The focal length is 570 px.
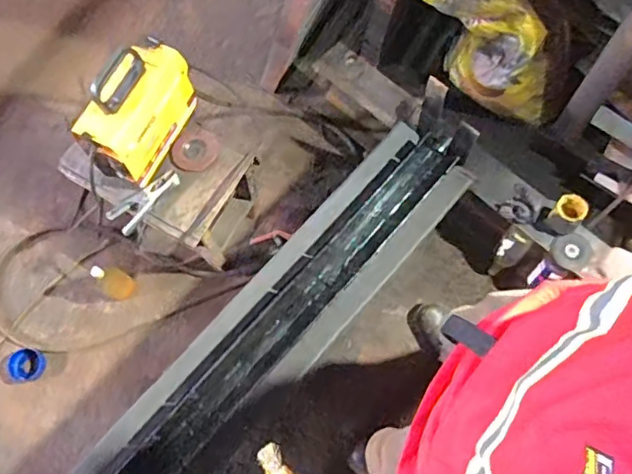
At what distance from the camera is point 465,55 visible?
148.5cm

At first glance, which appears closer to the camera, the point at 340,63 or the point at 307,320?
the point at 307,320

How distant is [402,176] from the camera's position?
1283 millimetres

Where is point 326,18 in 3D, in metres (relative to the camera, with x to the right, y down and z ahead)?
(0.027, -0.563, 1.464)

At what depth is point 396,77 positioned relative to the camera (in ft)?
5.48

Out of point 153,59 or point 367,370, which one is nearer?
point 153,59

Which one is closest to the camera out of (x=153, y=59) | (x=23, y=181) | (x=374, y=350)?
(x=153, y=59)

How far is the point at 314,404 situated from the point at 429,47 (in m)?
0.99

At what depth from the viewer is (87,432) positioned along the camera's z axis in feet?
4.69

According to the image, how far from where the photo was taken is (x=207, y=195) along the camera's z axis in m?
1.27

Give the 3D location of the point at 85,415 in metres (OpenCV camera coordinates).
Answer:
(-0.582, 0.451, 1.440)

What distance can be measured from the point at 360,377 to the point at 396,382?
0.295ft

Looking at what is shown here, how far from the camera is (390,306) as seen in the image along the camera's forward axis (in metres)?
1.46

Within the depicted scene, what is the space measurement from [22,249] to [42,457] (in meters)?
0.53

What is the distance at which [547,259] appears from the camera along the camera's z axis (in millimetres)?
1297

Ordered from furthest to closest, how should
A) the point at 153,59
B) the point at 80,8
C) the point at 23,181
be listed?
the point at 80,8 > the point at 23,181 > the point at 153,59

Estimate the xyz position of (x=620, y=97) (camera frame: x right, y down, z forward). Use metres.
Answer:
(0.725, -0.333, 1.357)

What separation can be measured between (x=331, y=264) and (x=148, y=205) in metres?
0.41

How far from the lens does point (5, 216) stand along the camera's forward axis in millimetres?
1544

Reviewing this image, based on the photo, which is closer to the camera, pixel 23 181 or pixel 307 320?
pixel 307 320

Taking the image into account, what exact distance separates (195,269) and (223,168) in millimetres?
343

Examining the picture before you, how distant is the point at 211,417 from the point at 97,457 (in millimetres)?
232

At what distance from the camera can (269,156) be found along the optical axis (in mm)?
1609
